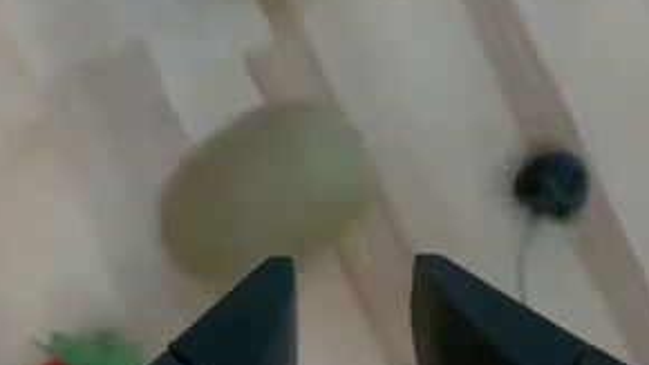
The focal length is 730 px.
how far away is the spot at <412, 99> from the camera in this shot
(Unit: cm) Its depth is about 26.5 centimeters.
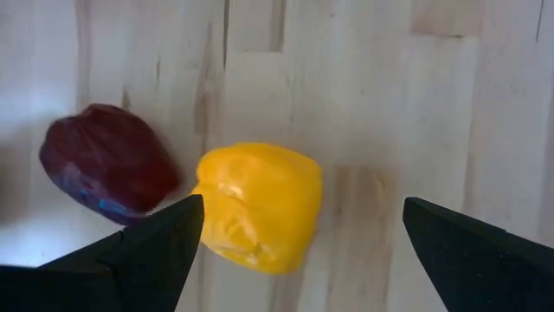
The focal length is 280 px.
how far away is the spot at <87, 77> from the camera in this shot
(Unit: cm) Its depth is about 23.1 centimeters.
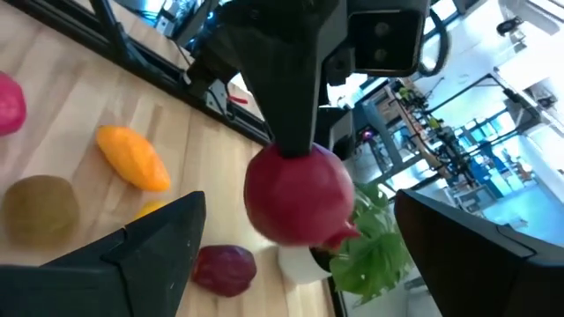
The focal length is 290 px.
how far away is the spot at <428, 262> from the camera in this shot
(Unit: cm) Its depth is about 8.8 centimeters.
